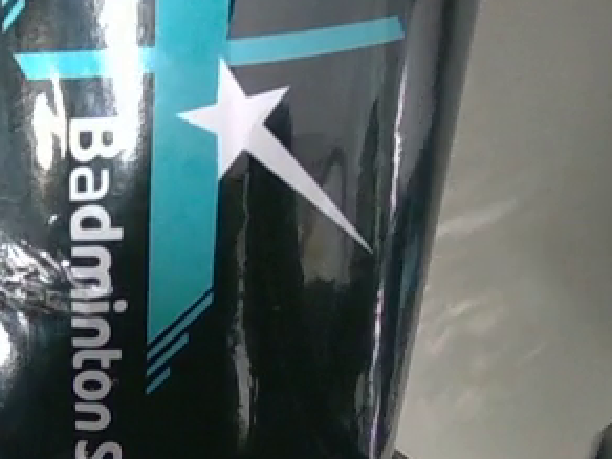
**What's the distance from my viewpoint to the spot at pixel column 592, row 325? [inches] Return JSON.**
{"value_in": 8.6}

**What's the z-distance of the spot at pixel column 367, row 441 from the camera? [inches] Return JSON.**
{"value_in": 3.6}

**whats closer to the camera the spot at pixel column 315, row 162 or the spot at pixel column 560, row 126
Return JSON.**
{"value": "spot at pixel column 315, row 162"}

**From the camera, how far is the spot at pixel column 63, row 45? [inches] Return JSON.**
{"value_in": 2.6}

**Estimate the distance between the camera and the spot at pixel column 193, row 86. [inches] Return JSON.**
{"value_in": 2.7}

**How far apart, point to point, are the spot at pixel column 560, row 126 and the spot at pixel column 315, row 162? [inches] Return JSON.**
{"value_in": 5.8}

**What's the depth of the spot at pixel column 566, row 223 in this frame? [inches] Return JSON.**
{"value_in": 8.4}

